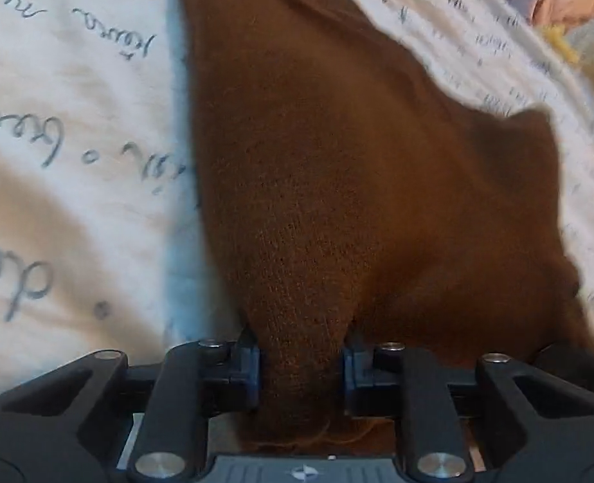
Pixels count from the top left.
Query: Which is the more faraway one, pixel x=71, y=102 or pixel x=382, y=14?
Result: Pixel x=382, y=14
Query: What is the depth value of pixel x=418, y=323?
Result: About 162 mm
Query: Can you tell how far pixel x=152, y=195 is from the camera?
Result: About 161 mm
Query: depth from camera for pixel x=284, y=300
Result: About 132 mm
